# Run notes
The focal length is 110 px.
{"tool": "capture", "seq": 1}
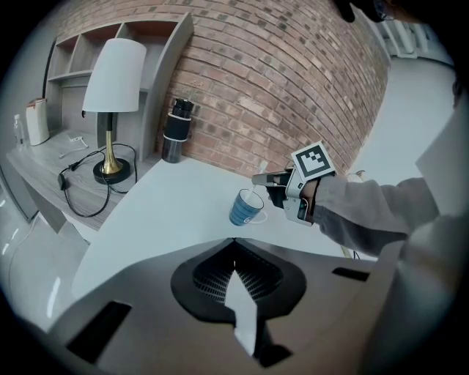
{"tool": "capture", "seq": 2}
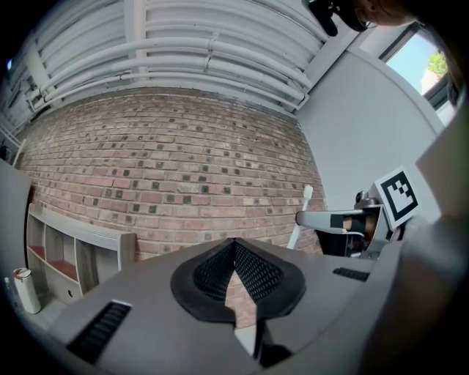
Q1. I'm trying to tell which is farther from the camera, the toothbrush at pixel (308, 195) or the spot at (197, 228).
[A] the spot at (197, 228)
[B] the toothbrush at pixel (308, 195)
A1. A

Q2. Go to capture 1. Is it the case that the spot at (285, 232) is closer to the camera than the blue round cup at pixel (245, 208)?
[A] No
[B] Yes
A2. A

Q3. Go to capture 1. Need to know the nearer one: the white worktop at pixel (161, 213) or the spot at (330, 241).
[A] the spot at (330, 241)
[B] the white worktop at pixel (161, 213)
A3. B

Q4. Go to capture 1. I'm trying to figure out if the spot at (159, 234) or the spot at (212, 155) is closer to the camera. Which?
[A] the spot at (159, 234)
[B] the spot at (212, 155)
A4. A

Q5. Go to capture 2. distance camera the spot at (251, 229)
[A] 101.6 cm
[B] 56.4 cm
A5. B

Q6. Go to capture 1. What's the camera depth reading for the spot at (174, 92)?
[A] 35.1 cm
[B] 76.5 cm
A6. A

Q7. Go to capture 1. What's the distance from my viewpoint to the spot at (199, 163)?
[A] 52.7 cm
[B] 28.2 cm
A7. A

